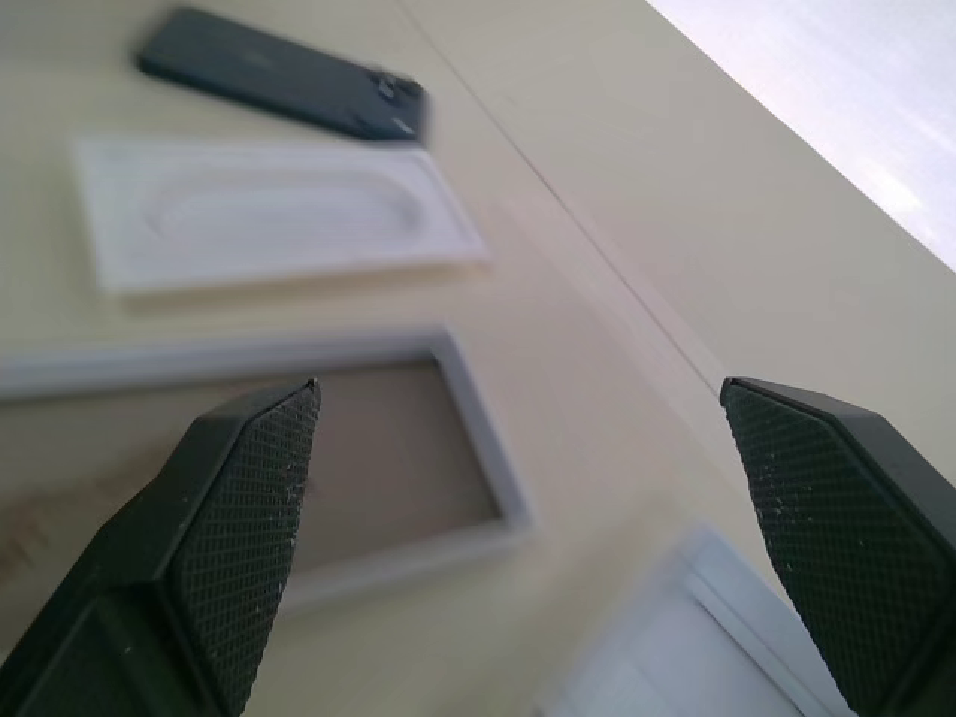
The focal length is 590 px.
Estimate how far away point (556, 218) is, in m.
0.366
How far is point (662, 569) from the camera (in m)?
0.229
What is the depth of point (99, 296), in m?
0.220
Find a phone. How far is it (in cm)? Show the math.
Pixel: (314, 96)
Endpoints: (153, 35), (423, 119)
Apparent size = √((423 - 153)² + (119 - 35)²) = 283 px
Physical size ≈ 16.0 cm
Distance from the camera = focal length · physical size / apparent size = 590 · 16.0 / 283 = 33.4 cm
